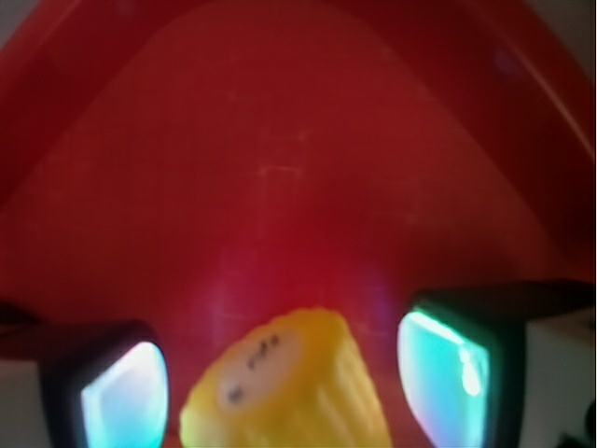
depth to pixel (134, 100) - 8.0 centimeters
distance between pixel (364, 191) and pixel (305, 247) - 2.1 centimeters
pixel (305, 247) observed depth - 8.2 centimeters
pixel (205, 116) z distance from camera - 8.1 centimeters
estimated 3D distance, pixel (40, 21) to pixel (199, 276) - 7.5 centimeters
